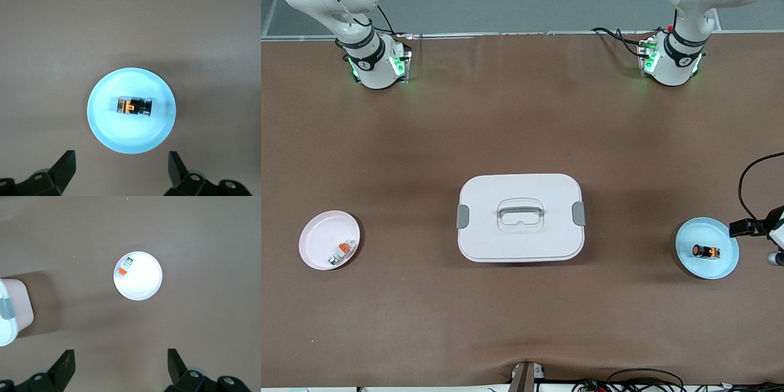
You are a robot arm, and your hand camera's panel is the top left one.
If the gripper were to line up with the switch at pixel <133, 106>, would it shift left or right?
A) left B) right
B)
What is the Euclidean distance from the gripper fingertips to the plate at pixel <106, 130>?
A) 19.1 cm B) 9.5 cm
A)
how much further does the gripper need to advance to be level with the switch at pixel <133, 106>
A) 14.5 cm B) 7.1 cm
A)
